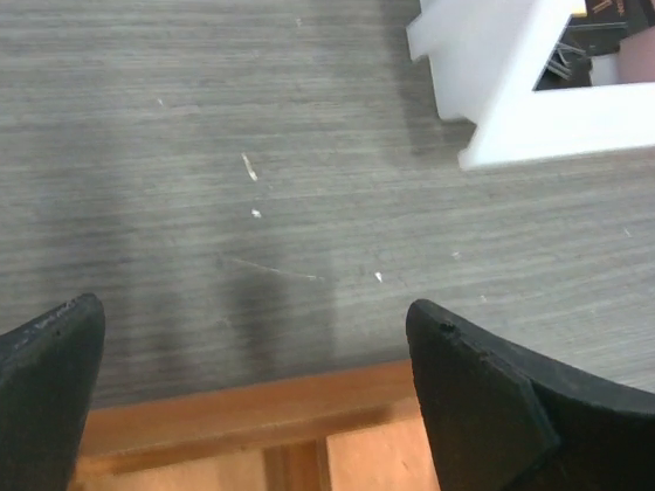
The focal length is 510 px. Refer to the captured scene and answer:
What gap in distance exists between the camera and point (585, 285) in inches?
9.51

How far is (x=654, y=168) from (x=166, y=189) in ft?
0.75

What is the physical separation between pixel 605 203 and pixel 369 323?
0.426ft

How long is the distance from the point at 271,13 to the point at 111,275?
118mm

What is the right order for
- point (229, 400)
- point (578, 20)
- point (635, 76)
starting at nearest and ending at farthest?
1. point (229, 400)
2. point (578, 20)
3. point (635, 76)

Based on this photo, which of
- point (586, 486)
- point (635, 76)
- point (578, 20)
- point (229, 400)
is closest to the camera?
point (586, 486)

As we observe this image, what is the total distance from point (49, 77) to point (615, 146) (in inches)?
8.45

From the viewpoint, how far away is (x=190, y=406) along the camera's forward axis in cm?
15.7

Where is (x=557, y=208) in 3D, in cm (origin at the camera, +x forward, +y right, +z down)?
(23.9, 10.1, -1.6)

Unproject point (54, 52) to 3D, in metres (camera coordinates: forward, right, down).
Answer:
(0.168, -0.096, -0.069)

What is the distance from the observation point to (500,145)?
0.19m

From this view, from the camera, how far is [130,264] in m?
0.17

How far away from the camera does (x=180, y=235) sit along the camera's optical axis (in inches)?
7.05

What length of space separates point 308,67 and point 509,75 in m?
0.07

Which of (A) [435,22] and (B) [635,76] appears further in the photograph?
(B) [635,76]

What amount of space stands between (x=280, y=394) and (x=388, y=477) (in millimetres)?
64

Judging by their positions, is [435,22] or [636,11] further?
[636,11]

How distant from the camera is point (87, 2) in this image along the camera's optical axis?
0.17 meters

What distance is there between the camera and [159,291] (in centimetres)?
17.5

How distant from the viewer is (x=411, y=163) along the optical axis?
215 mm

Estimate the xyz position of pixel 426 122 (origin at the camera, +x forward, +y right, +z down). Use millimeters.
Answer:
(219, 40, -52)

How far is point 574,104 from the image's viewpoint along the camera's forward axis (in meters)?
0.19

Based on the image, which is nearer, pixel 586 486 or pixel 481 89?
pixel 586 486
